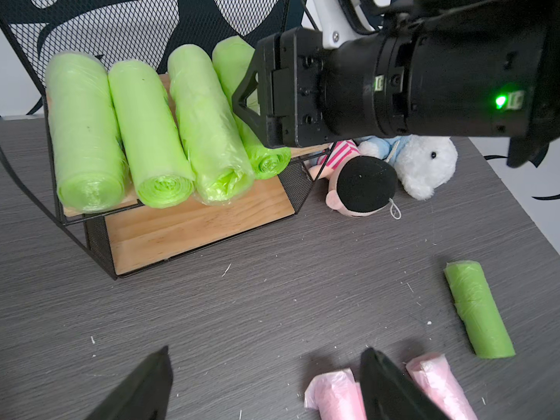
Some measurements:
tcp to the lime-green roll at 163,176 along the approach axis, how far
approximately 13.4 cm
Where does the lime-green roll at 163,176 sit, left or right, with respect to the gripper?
left
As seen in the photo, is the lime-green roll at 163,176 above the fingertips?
yes
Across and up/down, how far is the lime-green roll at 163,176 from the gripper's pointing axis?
left by 7.7 cm, up by 2.6 cm
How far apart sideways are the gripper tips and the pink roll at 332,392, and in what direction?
right by 8.5 cm
